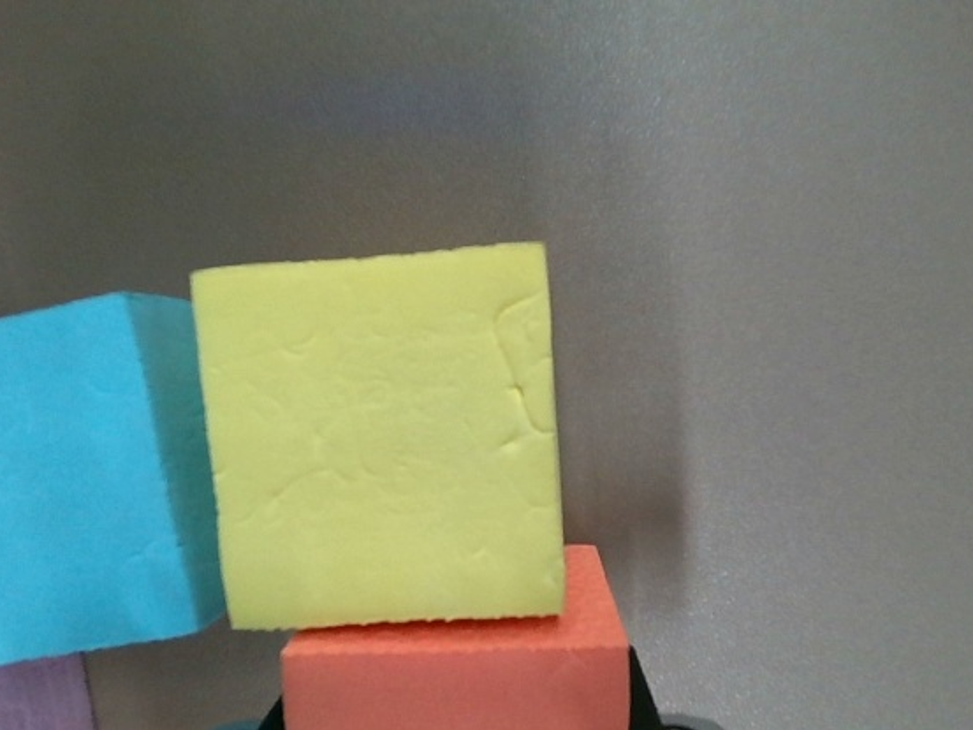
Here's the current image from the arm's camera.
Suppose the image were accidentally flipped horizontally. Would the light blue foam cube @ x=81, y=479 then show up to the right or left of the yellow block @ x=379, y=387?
right
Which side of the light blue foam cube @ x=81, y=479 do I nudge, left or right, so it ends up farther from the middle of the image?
right
